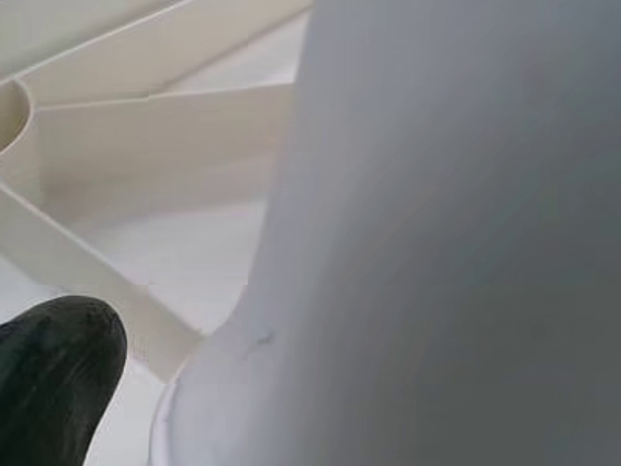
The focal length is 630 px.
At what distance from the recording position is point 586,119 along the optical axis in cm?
8.3

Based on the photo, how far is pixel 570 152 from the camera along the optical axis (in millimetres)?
83

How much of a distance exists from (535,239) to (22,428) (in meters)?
0.065

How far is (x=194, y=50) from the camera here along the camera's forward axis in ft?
0.811

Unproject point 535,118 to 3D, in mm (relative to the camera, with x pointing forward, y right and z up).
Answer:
(87, 30, 15)

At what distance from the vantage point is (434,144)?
0.299ft

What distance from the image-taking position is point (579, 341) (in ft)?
0.263

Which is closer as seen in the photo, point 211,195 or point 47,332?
point 47,332

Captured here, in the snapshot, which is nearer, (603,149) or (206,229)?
(603,149)

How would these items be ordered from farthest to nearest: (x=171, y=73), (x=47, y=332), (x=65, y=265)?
(x=171, y=73)
(x=65, y=265)
(x=47, y=332)

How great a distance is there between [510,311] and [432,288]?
0.035ft

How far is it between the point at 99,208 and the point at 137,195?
13 mm

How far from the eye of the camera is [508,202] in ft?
0.282

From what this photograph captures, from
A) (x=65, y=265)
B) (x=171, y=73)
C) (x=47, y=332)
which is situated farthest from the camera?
(x=171, y=73)

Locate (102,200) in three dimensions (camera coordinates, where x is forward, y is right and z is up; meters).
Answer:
(0.187, -0.064, 0.010)

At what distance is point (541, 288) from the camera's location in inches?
3.21

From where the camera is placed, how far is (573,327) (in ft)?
0.263

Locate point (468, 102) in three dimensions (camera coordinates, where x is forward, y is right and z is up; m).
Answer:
(0.090, 0.022, 0.018)

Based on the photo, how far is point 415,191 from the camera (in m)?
0.094

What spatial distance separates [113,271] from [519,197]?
95 millimetres

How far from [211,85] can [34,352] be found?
0.604 ft

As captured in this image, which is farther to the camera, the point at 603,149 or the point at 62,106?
the point at 62,106
